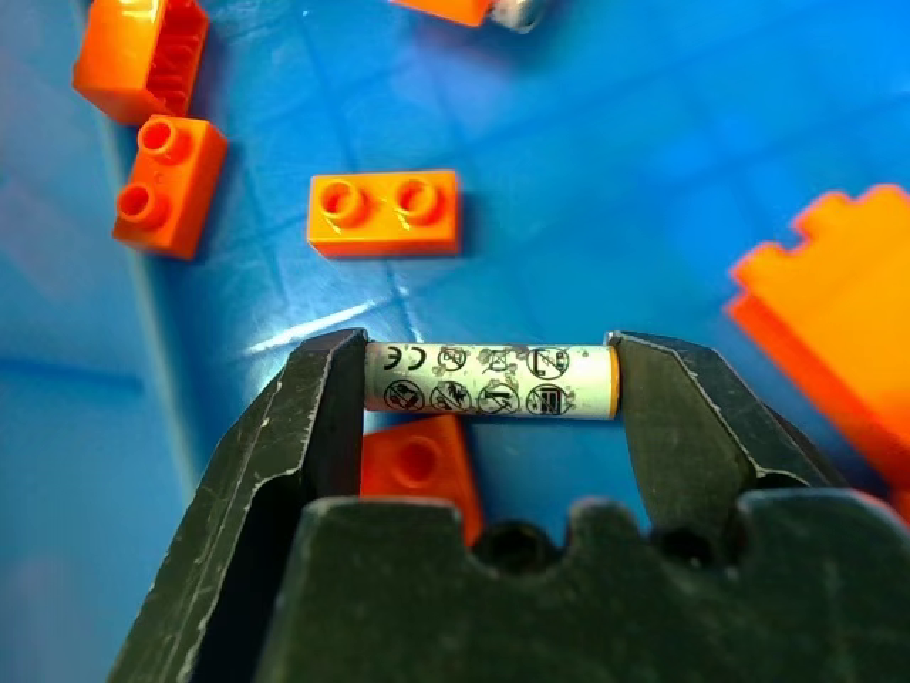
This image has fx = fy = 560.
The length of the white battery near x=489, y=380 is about 49 mm.
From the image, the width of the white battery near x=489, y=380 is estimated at 14 mm.
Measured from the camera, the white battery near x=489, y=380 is 110 mm away.
